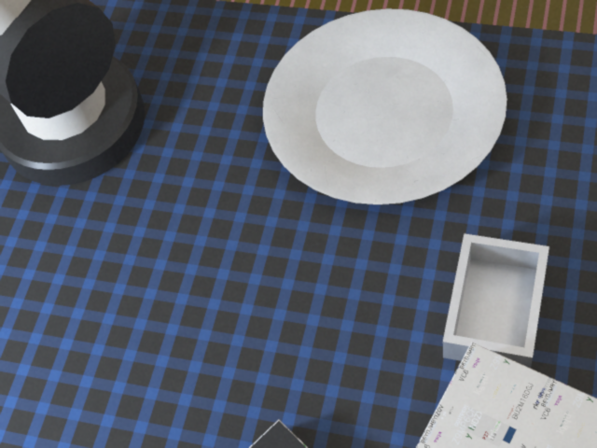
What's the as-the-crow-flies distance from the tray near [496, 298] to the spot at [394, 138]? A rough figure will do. 7 in
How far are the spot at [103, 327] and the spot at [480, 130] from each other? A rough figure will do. 15 in
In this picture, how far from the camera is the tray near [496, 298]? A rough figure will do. 32 in
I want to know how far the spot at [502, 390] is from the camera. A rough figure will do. 28 in
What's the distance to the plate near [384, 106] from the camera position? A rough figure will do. 37 in
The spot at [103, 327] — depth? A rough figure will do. 34 in
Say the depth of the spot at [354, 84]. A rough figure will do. 37 in
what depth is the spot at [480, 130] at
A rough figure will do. 35 in
